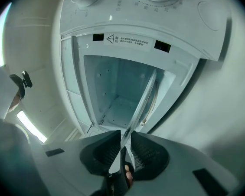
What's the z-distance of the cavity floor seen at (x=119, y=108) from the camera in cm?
39.1
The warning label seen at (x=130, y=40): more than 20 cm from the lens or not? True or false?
False
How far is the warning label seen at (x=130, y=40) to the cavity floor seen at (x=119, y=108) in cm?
34.9
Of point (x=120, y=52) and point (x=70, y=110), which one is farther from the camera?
point (x=70, y=110)
